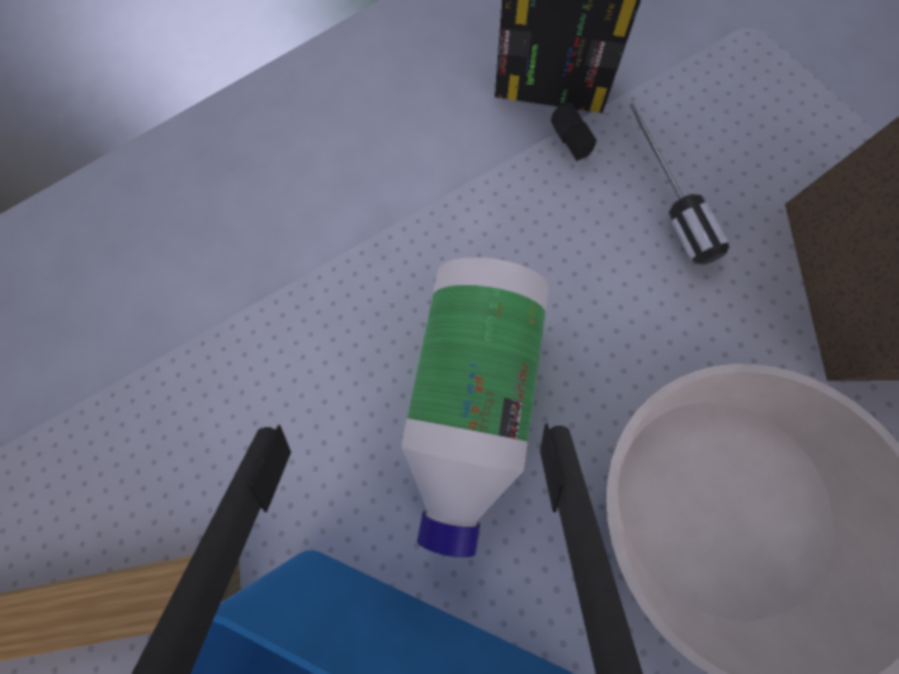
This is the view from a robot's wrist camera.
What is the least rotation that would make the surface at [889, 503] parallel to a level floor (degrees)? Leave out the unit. 71
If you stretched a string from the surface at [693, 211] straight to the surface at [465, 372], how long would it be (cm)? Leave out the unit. 18
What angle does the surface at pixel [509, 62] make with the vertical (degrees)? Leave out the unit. 12
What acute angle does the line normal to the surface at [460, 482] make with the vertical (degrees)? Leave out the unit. 35
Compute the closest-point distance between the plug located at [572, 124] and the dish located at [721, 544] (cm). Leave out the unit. 16
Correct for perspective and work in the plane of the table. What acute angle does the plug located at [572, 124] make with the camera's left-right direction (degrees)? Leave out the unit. 67
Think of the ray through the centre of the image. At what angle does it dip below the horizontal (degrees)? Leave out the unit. 75
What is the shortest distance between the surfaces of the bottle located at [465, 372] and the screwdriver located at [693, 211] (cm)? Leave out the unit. 10
